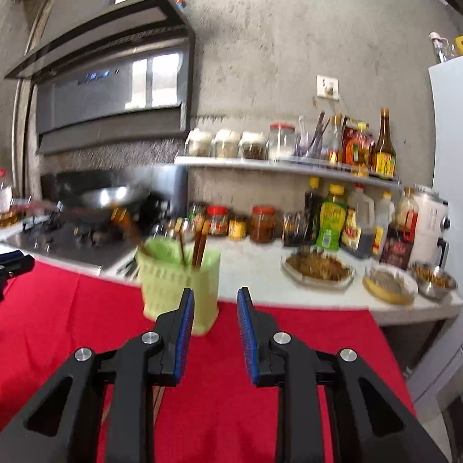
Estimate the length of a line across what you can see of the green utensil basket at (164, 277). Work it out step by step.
True span ≈ 14.1 cm
Edge pixels: (141, 285), (218, 288)
Span in the image = √((218 − 141)² + (288 − 285)²) = 77 px
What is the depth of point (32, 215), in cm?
108.7
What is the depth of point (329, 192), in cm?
71.8
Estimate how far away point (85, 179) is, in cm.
93.1
